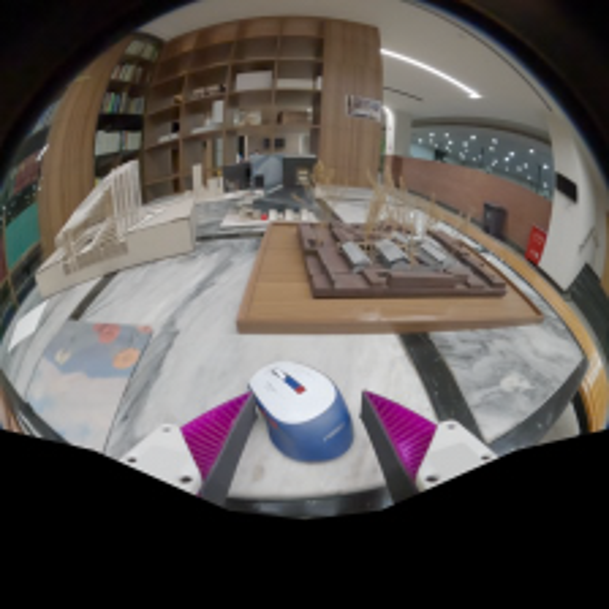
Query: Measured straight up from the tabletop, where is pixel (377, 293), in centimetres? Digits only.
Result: 2.0
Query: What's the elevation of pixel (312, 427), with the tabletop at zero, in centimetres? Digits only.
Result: 4.6
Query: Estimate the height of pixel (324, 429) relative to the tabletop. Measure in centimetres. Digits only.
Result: 4.2
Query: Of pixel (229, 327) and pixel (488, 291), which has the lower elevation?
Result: pixel (229, 327)
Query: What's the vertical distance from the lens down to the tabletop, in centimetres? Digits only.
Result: 19.8
